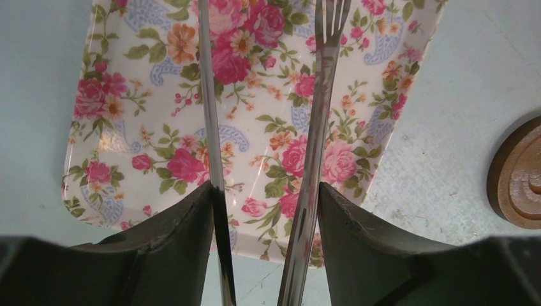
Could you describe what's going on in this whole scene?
A white tray covered in pink and orange flowers with green leaves lies on a pale surface, seen from above. Two long metal utensils, one of them with fork-like tines, stretch across it from between dark gripper parts at the bottom. A round brown object is partly visible at the right edge.
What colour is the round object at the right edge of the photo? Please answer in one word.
Brown
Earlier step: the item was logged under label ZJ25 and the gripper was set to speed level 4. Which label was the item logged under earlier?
The item was logged under label ZJ25.
What's the distance to the flowered tray at pixel (153, 127) from the camera position?
Roughly 19.3 cm.
I need to know: is the spot at (150, 266) nearer the camera than the spot at (295, 155) is?
Yes.
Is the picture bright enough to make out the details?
Yes, the scene is lit well enough to see the details clearly.
How far back from the lens is the spot at (369, 216)?
Roughly 9.6 cm.
What distance separates the spot at (284, 41) from the camera?
Roughly 19.1 cm.
